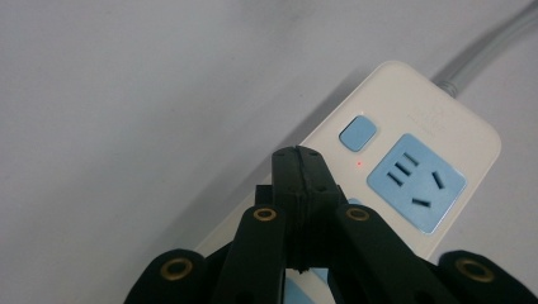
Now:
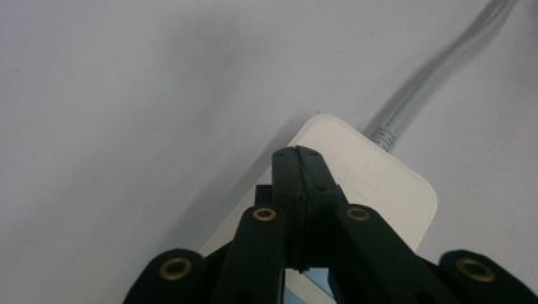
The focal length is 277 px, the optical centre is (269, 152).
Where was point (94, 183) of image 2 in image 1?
[174, 112]
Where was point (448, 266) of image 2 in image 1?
on the gripper
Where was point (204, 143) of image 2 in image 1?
[273, 87]
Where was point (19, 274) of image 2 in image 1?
[110, 181]
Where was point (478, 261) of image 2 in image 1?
on the gripper
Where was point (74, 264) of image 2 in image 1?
[155, 178]
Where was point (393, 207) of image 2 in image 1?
[459, 145]
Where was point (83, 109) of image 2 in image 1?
[164, 49]
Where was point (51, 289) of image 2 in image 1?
[136, 197]
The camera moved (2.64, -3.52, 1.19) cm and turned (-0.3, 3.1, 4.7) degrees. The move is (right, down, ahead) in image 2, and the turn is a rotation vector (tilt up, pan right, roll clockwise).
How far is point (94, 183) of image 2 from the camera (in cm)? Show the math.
In image 1: (174, 112)
Lens distortion: small
Without the rotation = (174, 112) rotated by (0.3, -3.1, -4.7) degrees = (154, 118)
Parallax in y = 118 - 183 = -65 px
Pixels from centre = 118 - 152 = -34 px
Depth = (focal length × move down - pixels from centre × move ahead) / parallax = (277 × (-3.52) - (-34) × 1.19) / (-65) = (-975.04 - (-40.46)) / (-65) = -934.58 / (-65) = 14.4 cm
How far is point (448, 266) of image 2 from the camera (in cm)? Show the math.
In image 1: it moves with the camera, so can't triangulate
Estimated depth ≈ 5.7 cm
